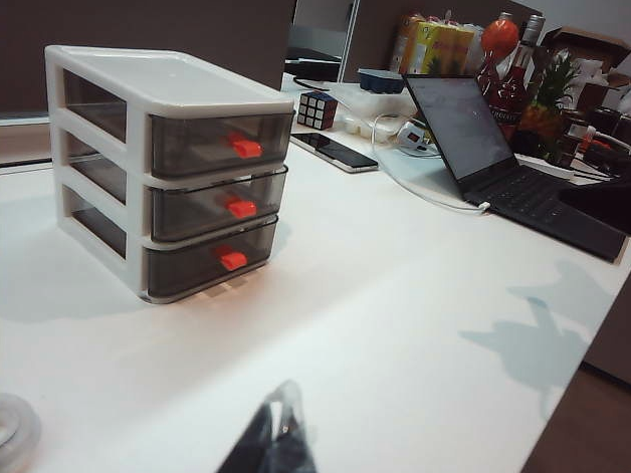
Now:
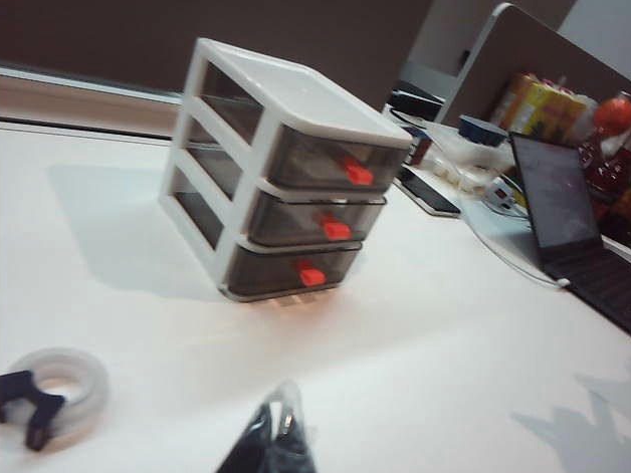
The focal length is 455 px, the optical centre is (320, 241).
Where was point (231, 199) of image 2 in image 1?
[125, 204]
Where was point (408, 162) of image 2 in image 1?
[319, 127]
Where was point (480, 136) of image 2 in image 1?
[382, 85]
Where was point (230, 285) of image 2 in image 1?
[150, 290]
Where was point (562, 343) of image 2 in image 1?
[491, 261]
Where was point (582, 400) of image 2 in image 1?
[516, 307]
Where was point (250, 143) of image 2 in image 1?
[125, 142]
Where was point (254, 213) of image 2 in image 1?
[150, 211]
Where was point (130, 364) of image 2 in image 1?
[55, 394]
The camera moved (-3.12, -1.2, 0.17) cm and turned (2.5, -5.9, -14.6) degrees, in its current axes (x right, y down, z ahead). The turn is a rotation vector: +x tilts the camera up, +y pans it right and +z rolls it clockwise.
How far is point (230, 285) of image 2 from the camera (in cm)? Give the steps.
Match in image 1: (150, 290)
Lens distortion: small
With the camera's turn undone = (150, 290) rotated by (-2.5, 5.9, 14.6) degrees = (192, 271)
Parallax in x = 192 − 230 = -38 px
Pixels from centre = 192 − 320 = -128 px
Depth = (focal length × move right − pixels from centre × move ahead) ÷ parallax = (455 × (-3.12) − (-128) × 0.17) ÷ (-38) = (-1419.6 − (-21.76)) ÷ (-38) = -1397.84 ÷ (-38) = 36.8 cm
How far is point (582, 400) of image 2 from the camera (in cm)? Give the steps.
Match in image 1: (516, 307)
Lens distortion: small
With the camera's turn undone = (516, 307) rotated by (-2.5, 5.9, 14.6) degrees = (549, 388)
Parallax in x = 549 − 582 = -33 px
Pixels from centre = 549 − 320 = 229 px
Depth = (focal length × move right − pixels from centre × move ahead) ÷ parallax = (455 × (-3.12) − 229 × 0.17) ÷ (-33) = (-1419.6 − 38.93) ÷ (-33) = -1458.53 ÷ (-33) = 44.2 cm
